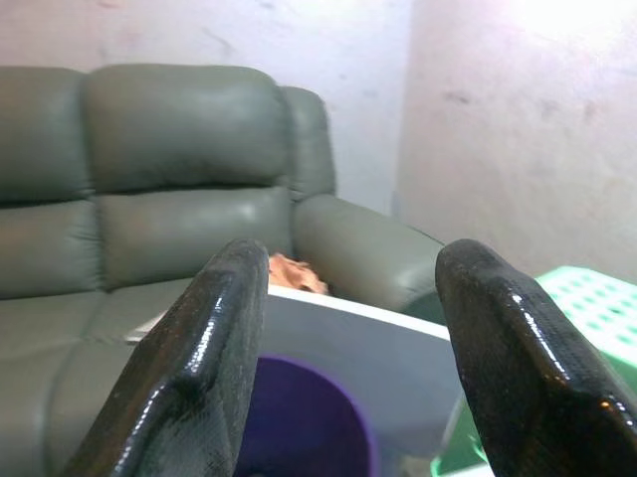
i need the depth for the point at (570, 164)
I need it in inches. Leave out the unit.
35.8
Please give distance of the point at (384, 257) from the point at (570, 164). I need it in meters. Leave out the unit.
0.480
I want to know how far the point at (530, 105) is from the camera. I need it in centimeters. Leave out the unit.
99.6
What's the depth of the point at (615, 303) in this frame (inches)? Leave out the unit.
26.1
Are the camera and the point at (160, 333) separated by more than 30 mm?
yes
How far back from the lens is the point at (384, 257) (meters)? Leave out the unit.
0.877
